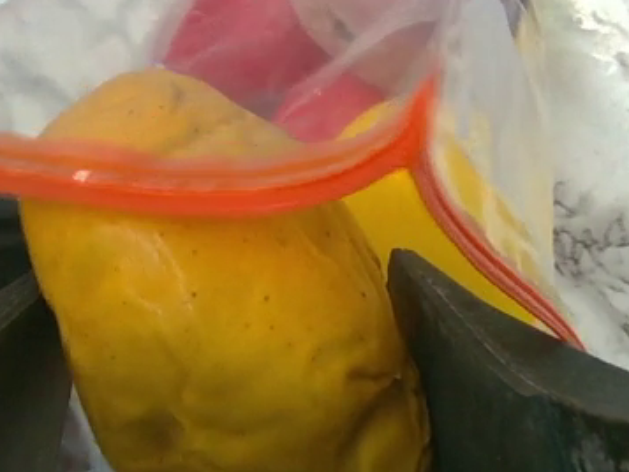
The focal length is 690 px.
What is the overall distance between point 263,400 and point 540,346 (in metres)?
0.038

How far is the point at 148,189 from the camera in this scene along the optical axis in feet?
0.311

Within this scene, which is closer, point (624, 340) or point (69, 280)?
point (69, 280)

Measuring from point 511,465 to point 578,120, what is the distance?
0.720 ft

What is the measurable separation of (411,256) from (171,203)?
5.9 centimetres

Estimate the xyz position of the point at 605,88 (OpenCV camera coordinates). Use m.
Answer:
(0.110, -0.056, 0.267)

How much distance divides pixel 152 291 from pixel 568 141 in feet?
0.727

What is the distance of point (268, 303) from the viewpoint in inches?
3.86

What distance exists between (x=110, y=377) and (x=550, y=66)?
0.758 ft

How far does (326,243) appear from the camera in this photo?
0.351 feet

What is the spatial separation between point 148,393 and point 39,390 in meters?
0.030

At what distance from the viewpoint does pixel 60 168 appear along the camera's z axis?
0.099 metres

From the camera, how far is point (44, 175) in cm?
9.8

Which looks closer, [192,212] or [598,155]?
[192,212]

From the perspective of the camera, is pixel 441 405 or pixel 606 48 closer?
pixel 441 405

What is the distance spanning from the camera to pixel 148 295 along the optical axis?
0.312 feet

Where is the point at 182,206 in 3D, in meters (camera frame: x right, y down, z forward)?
(-0.018, -0.004, 0.095)

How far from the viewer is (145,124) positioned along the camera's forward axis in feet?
0.357

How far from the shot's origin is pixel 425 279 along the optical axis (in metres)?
0.124

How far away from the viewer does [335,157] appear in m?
0.098

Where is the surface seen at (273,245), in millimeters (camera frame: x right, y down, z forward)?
(-6, 1, 101)
